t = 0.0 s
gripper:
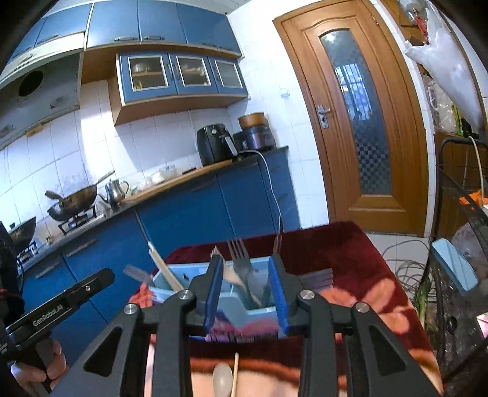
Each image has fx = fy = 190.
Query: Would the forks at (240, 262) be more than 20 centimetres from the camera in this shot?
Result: Yep.
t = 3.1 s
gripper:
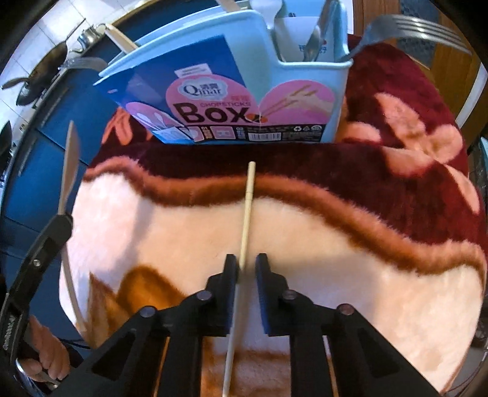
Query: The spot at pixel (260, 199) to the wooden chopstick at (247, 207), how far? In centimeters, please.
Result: 1 centimetre.
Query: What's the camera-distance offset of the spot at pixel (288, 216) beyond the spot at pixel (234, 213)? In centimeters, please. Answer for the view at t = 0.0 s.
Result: 44 centimetres.
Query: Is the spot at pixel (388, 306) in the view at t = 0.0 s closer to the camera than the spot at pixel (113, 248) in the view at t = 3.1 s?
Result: Nope.
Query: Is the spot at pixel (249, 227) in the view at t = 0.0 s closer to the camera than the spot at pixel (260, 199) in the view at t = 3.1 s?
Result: Nope.
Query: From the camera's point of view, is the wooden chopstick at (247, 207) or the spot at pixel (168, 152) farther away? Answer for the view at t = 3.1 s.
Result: The spot at pixel (168, 152).
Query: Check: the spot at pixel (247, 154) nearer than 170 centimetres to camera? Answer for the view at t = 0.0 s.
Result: Yep.
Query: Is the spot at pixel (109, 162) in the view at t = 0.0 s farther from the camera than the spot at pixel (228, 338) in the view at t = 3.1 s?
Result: Yep.
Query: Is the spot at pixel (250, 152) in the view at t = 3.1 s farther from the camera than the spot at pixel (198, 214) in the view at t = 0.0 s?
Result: Nope.
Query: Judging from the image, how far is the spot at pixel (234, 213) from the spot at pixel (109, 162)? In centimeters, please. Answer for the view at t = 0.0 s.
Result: 89 centimetres.
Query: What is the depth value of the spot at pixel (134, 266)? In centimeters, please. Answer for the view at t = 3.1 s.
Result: 15 centimetres.
